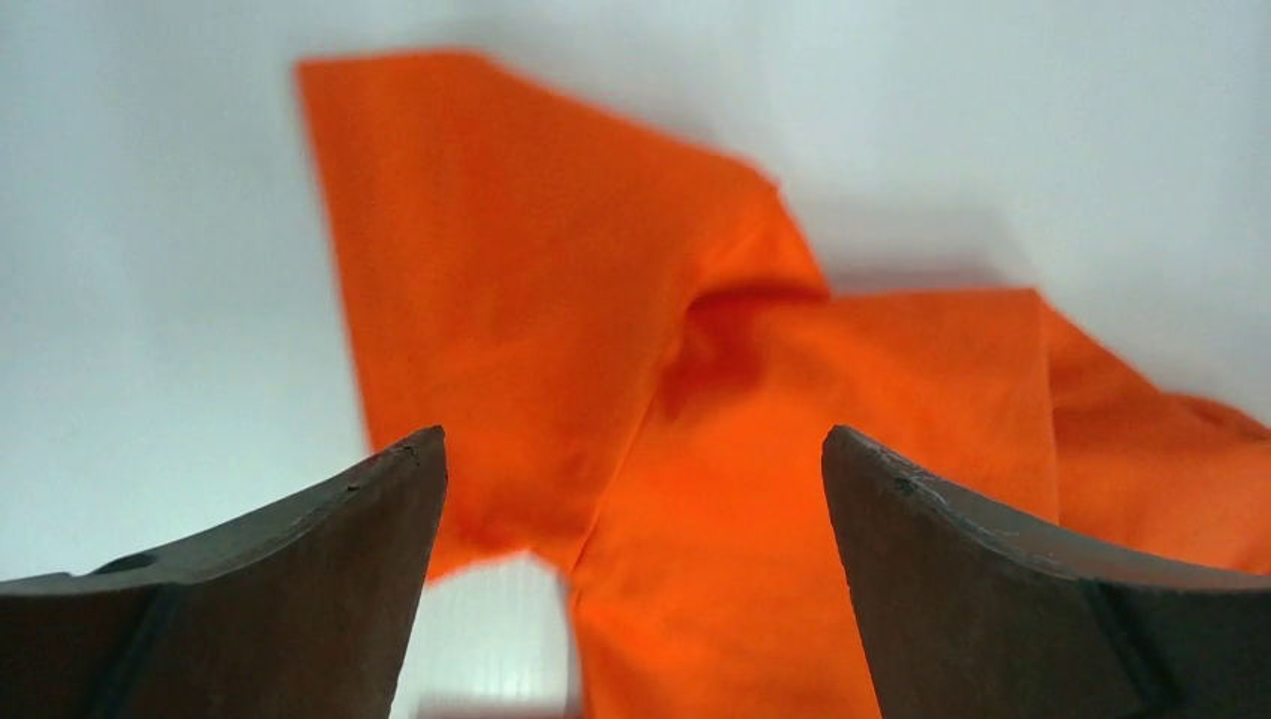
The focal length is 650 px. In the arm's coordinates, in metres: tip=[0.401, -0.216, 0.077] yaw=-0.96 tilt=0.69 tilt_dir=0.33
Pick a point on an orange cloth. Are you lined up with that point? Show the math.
Orange cloth: at (721, 451)
Going straight down, the gripper lands at: (593, 383)
Gap right in the picture ≈ 0.041 m
Gap up in the picture ≈ -0.024 m
Picture right, in the arm's axes = (cos(yaw), sin(yaw)) = (cos(-0.96), sin(-0.96)) = (0.574, -0.819)
Picture up, in the arm's axes = (-sin(yaw), cos(yaw)) = (0.819, 0.574)
Move = gap right × picture right + gap up × picture up = 0.041 × (0.574, -0.819) + (-0.024) × (0.819, 0.574) = (0.004, -0.047) m
New position = tip + move = (0.401, -0.216) + (0.004, -0.047) = (0.405, -0.263) m
Length of the move = √(0.004² + (-0.047)²) = 0.047 m
Lined up (within 0.02 m)? 0.047 ≥ 0.02, so no
